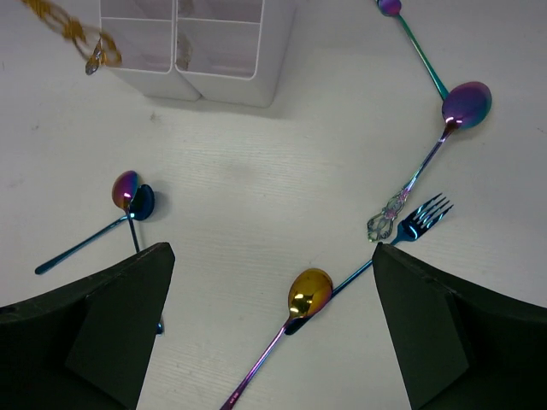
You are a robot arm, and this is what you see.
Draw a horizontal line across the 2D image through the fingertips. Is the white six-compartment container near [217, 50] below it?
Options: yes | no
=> no
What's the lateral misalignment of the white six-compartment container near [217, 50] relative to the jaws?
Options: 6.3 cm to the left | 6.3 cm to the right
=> 6.3 cm to the left
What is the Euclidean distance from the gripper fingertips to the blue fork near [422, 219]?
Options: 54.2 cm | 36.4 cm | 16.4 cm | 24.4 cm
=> 24.4 cm
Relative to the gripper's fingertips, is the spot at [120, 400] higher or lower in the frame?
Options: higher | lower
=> lower
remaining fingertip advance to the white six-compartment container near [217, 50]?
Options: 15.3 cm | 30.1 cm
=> 30.1 cm
